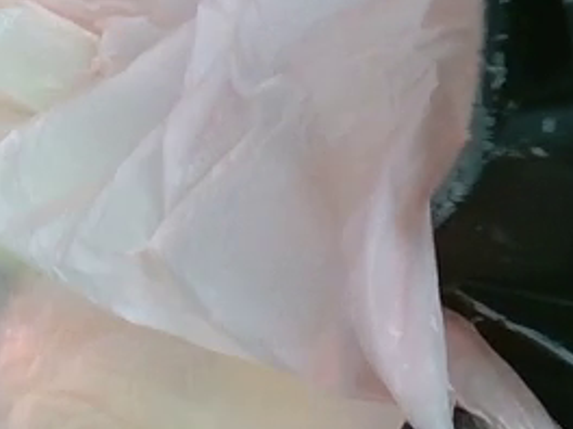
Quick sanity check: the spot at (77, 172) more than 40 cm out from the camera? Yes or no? no
